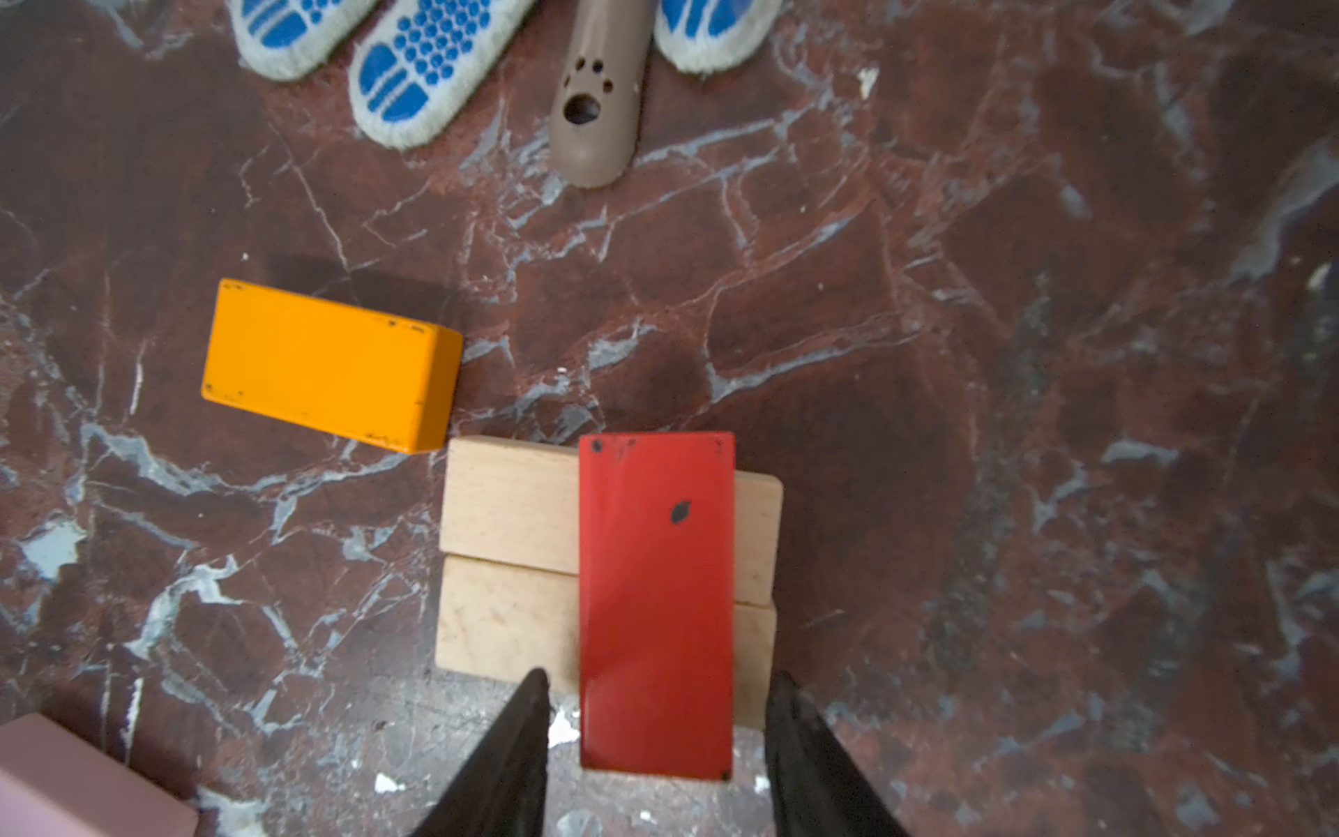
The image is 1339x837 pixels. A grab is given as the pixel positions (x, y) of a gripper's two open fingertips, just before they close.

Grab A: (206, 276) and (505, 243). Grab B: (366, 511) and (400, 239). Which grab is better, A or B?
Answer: B

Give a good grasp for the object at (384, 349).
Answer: [[329, 471], [368, 263]]

